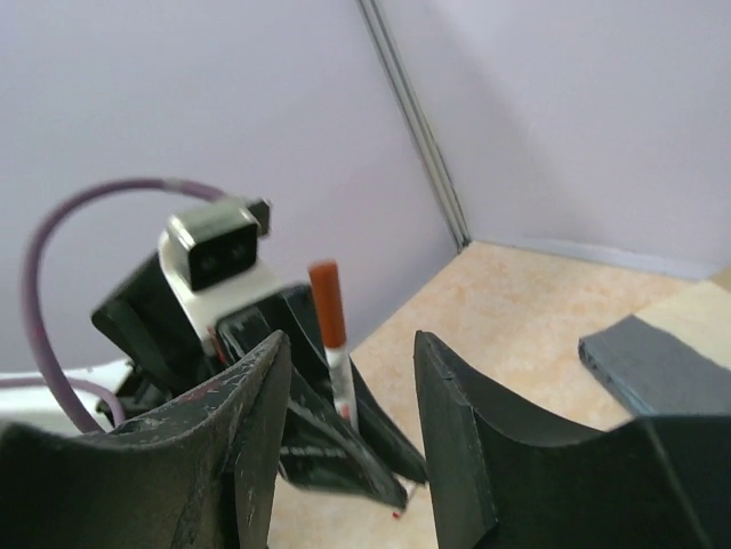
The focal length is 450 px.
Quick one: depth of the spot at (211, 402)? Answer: Depth: 0.088m.
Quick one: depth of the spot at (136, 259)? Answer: Depth: 0.715m.
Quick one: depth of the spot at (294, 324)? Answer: Depth: 0.244m.
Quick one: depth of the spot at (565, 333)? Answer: Depth: 0.703m.
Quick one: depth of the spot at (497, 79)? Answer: Depth: 0.758m.
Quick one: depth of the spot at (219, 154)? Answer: Depth: 0.753m.
